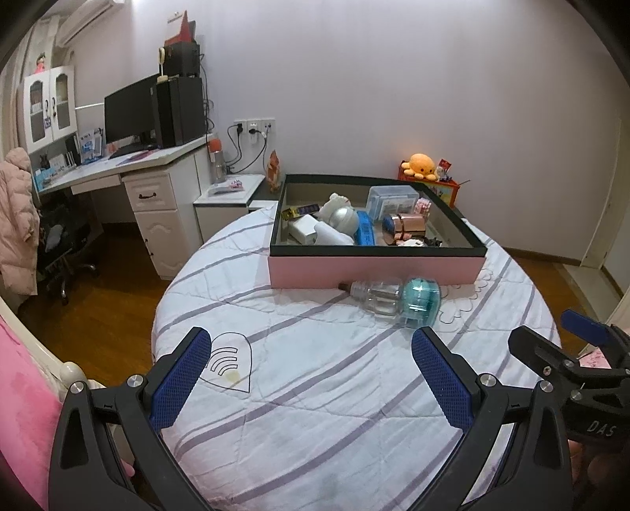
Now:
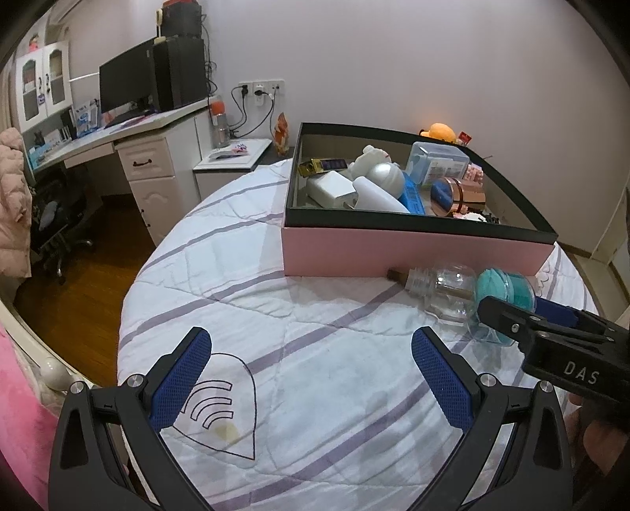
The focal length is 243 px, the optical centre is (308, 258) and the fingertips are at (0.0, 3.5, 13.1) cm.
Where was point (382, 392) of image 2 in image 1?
[329, 354]
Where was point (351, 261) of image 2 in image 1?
[313, 278]
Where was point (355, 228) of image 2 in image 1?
[315, 256]
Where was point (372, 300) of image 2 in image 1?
[327, 302]
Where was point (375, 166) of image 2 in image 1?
[337, 210]
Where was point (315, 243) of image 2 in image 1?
[289, 266]
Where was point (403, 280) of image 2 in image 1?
[348, 289]
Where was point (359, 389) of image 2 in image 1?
[315, 352]
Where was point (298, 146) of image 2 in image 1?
[282, 193]
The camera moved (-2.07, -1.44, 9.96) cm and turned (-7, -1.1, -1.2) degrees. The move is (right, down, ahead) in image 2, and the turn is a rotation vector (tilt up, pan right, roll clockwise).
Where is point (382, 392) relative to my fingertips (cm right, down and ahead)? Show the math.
In image 1: (329, 354)
Lens distortion: too large to triangulate
Depth ≈ 11.9 cm
Right of the camera ≈ 4.2 cm
Down from the camera ≈ 7.7 cm
Offset = (right, down, depth) - fingertips = (4.2, 7.7, 11.9) - (0.0, 3.5, 13.1) = (4.2, 4.2, -1.2) cm
Would closing now pinch that exact spot? no
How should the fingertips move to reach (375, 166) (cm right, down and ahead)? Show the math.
In image 1: (337, 210)
Lens distortion: too large to triangulate
Depth ≈ 22.9 cm
Right of the camera ≈ 6.8 cm
Down from the camera ≈ -9.4 cm
Offset = (right, down, depth) - fingertips = (6.8, -9.4, 22.9) - (0.0, 3.5, 13.1) = (6.8, -12.9, 9.8) cm
Would closing now pinch that exact spot? no
